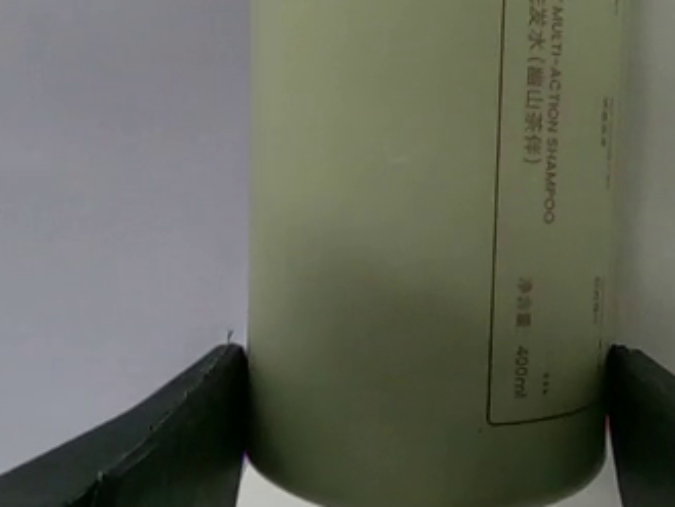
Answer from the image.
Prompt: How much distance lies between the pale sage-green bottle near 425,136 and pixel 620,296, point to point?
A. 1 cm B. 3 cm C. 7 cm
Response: C

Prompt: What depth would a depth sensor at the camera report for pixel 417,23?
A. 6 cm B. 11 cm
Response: B

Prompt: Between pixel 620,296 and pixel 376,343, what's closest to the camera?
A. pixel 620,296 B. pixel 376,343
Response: B

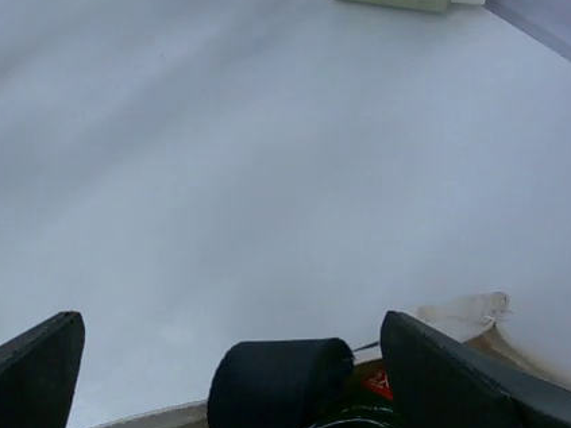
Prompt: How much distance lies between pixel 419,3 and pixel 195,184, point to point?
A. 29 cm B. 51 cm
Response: A

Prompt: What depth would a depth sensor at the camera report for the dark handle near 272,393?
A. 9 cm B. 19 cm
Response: B

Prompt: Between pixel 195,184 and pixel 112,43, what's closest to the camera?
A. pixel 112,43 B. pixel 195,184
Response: B

